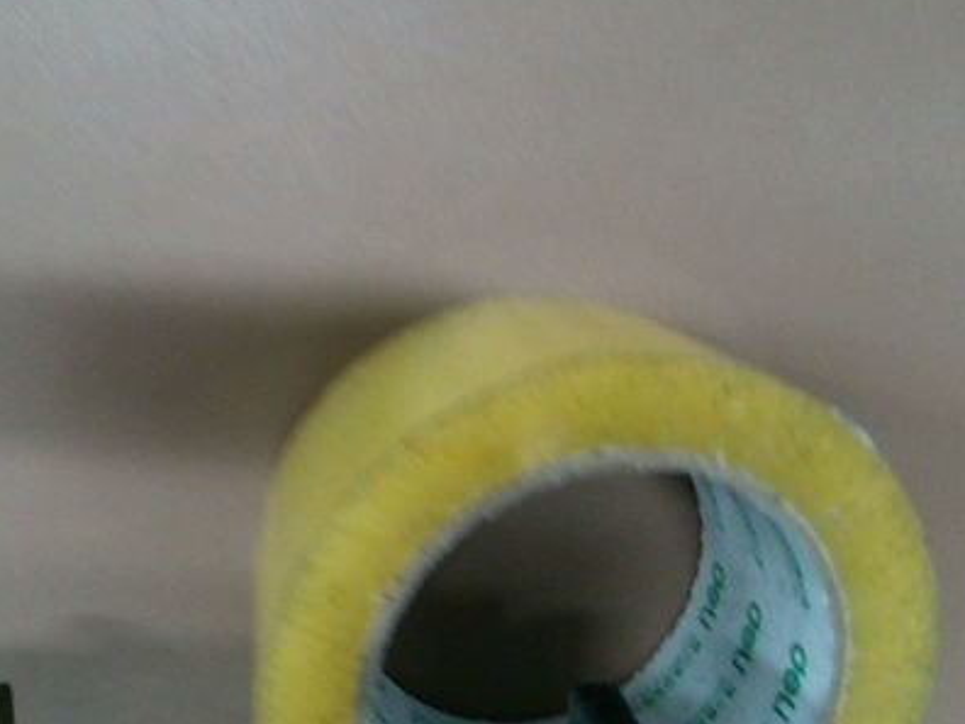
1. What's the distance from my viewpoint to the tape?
Roughly 15.9 cm
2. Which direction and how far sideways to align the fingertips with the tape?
Right by 8.3 cm
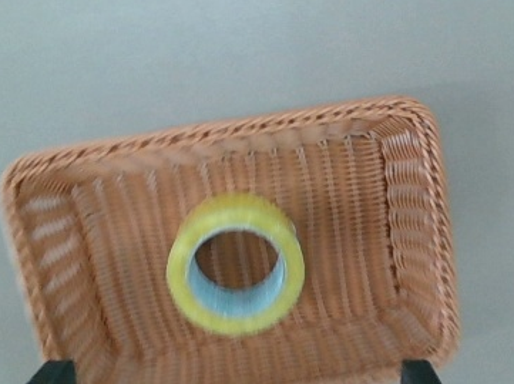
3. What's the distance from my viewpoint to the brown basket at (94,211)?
Roughly 47.9 cm
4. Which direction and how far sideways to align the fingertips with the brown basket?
Left by 14.7 cm
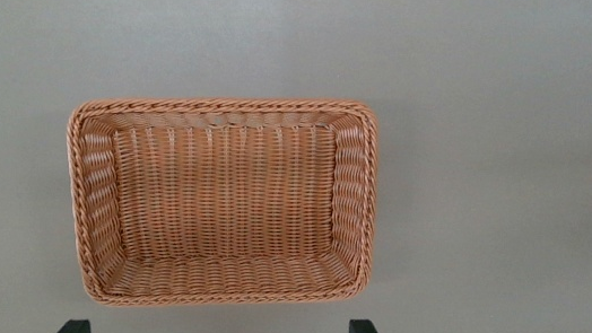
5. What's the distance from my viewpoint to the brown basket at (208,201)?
Roughly 55.4 cm
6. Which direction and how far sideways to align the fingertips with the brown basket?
Left by 4.1 cm
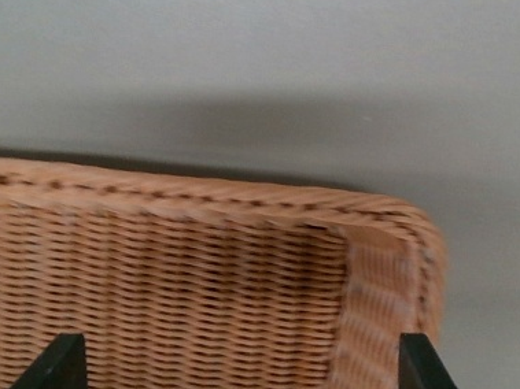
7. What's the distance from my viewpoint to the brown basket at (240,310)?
Roughly 30.4 cm
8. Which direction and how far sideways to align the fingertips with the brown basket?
Left by 1.1 cm
